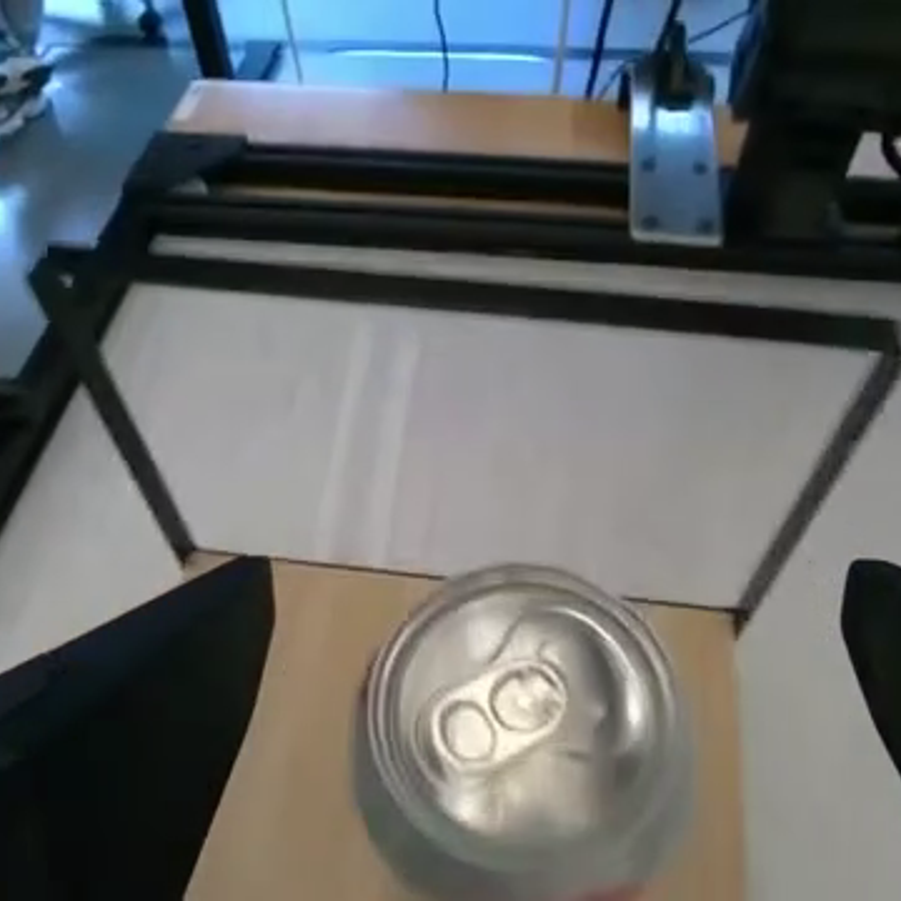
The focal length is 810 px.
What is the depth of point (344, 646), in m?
0.268
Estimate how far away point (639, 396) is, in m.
0.392
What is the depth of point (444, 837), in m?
0.131
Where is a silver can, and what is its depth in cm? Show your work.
Pixel: (524, 749)
Opposite edges: (356, 733), (687, 733)
Size in the image = 687 − 356 = 331 px
True size ≈ 5.8 cm
Distance from the camera = focal length × true size / size in the image = 810 × 5.8 / 331 = 14.2 cm
